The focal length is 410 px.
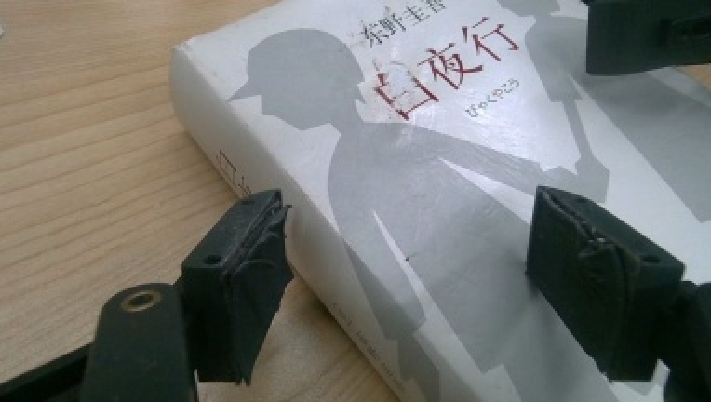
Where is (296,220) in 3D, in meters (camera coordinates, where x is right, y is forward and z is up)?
(-0.015, 0.103, -0.005)

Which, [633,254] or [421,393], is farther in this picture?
[421,393]

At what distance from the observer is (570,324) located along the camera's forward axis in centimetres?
8.0

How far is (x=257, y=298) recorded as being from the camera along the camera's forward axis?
7.9 centimetres

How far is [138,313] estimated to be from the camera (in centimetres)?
6.2

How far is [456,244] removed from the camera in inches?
3.74

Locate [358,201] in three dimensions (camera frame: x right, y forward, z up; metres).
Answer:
(0.001, 0.097, 0.000)

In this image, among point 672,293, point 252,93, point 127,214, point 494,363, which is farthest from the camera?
point 127,214

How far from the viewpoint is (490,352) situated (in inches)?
3.37

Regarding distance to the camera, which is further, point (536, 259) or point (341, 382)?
point (341, 382)

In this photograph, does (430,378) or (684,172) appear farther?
(684,172)

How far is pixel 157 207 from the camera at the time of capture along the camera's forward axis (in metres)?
0.141

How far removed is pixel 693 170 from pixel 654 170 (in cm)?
1.5

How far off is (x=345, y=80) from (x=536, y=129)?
2.41 inches

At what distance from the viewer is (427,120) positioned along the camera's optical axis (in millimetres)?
117

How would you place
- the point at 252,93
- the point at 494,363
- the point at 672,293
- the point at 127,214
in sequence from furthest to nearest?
the point at 127,214 → the point at 252,93 → the point at 494,363 → the point at 672,293

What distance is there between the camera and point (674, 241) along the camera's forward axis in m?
0.106

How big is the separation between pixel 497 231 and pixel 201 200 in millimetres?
103

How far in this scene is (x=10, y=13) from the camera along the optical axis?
175mm

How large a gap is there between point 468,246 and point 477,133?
40 millimetres

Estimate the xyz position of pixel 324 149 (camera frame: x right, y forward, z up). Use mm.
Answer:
(-8, 103, 13)

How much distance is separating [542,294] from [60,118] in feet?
0.569
